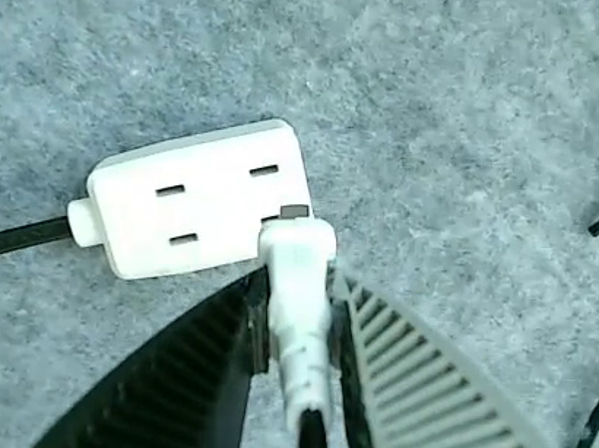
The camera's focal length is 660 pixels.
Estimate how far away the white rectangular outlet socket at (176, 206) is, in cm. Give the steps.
Actual size ~ 5.7 cm
Endpoints: (70, 229), (306, 180)
Size in the image = sqrt((306 - 70)**2 + (229 - 180)**2) = 241 px
Distance from the camera = focal length * actual size / size in the image = 660 * 5.7 / 241 = 15.6 cm
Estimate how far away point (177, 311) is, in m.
0.184
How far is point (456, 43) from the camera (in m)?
0.167
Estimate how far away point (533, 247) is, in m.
0.194
